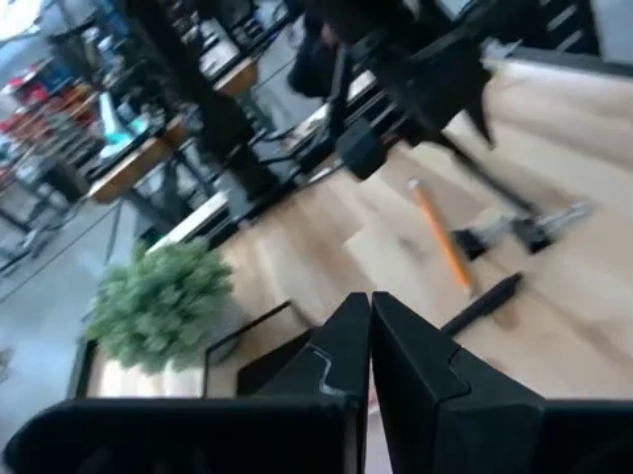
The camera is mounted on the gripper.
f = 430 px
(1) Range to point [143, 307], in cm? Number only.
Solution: 41
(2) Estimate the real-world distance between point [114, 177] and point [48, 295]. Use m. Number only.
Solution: 3.01
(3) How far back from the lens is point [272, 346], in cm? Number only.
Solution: 44
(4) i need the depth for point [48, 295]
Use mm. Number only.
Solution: 3938
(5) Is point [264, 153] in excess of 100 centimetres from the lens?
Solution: no
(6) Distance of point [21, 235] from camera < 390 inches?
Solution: yes
